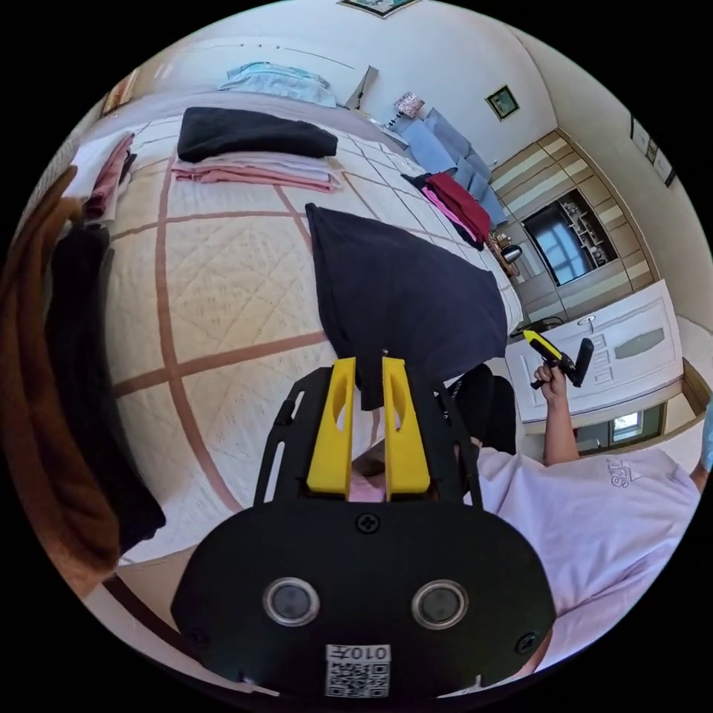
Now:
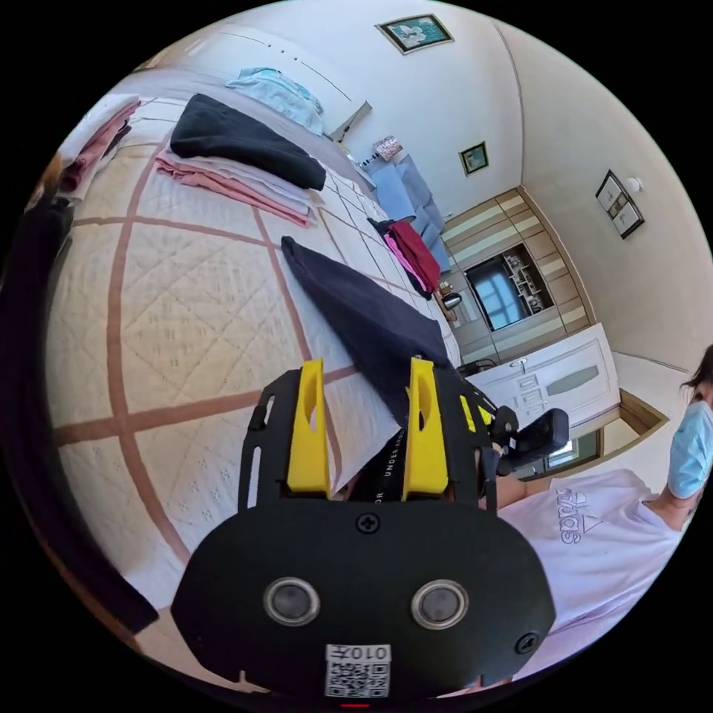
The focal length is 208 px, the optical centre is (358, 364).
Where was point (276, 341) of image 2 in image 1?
[307, 294]
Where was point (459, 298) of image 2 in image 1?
[519, 251]
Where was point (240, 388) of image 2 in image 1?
[274, 336]
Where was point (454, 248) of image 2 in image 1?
[507, 197]
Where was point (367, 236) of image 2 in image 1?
[402, 192]
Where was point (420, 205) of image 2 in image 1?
[461, 156]
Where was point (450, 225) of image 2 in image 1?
[497, 173]
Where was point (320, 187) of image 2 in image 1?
[334, 154]
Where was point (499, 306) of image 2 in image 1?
[564, 259]
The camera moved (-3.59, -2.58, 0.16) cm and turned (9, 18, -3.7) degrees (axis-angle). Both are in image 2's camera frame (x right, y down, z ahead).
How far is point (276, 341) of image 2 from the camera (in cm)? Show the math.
Match in image 1: (307, 294)
Lens distortion: small
With the camera's turn undone = (307, 294) rotated by (-9, -18, 3.7) degrees = (238, 317)
Parallax in x = 238 − 276 = -38 px
Pixels from centre = 238 − 358 = -120 px
Depth = (focal length × move right − pixels from centre × move ahead) ÷ parallax = (208 × (-3.59) − (-120) × 0.16) ÷ (-38) = (-746.72 − (-19.2)) ÷ (-38) = -727.52 ÷ (-38) = 19.1 cm
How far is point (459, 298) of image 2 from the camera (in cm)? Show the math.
Match in image 1: (519, 251)
Lens distortion: too large to triangulate
Depth ≈ 221.5 cm
